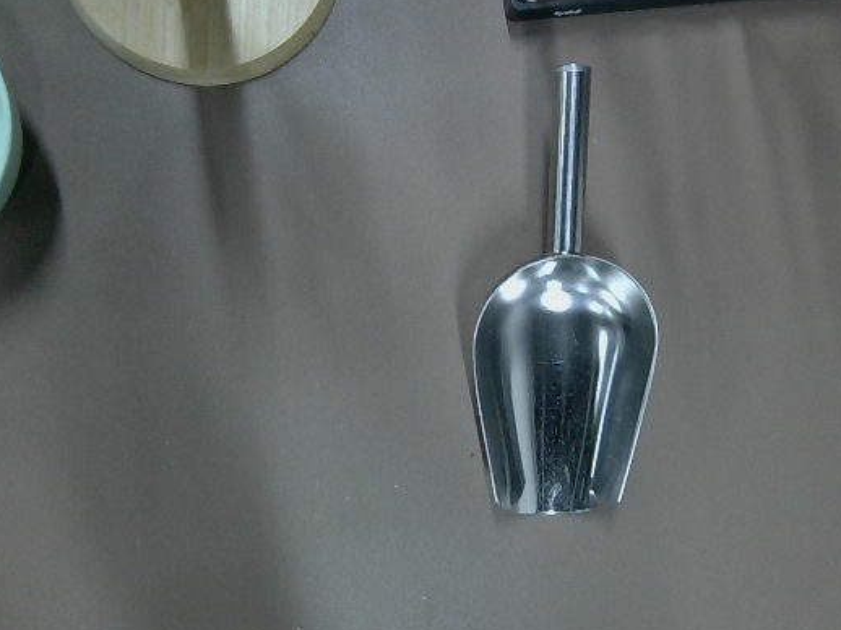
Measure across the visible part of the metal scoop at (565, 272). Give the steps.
Actual size ≈ 23.4 cm
Endpoints: (565, 65), (565, 512)
Size in the image = 512 − 65 = 447 px
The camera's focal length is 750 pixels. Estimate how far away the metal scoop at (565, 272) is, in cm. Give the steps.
Depth = focal length × actual size / size in the image = 750 × 23.4 / 447 = 39.3 cm
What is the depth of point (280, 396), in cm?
40.8
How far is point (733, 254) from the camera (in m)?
0.43
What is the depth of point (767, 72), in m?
0.44
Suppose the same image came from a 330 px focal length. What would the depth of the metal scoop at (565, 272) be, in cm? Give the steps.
Depth = focal length × actual size / size in the image = 330 × 23.4 / 447 = 17.3 cm
